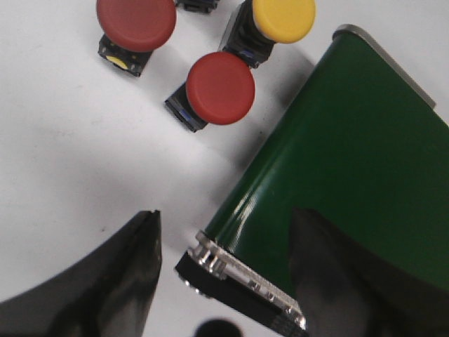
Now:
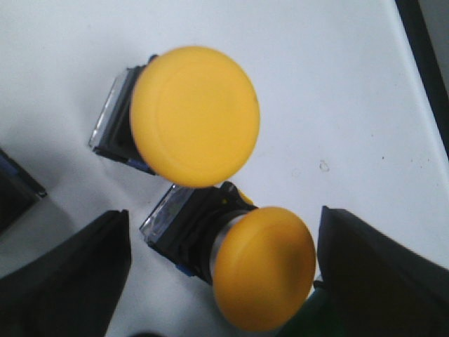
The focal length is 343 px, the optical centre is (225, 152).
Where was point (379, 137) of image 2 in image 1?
out of view
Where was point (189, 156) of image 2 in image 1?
out of view
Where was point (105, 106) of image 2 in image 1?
out of view
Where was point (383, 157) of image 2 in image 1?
out of view
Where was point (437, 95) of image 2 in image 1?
out of view
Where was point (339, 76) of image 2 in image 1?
out of view
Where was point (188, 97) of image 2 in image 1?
out of view
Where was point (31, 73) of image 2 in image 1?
out of view
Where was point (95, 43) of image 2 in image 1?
out of view
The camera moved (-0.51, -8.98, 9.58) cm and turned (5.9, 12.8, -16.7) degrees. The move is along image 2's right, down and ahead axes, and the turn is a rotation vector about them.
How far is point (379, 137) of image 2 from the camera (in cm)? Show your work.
Same point in image 1: out of view, so can't triangulate
Estimated depth ≈ 24.4 cm
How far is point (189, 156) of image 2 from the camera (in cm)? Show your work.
Same point in image 1: out of view, so can't triangulate
Estimated depth ≈ 9.2 cm
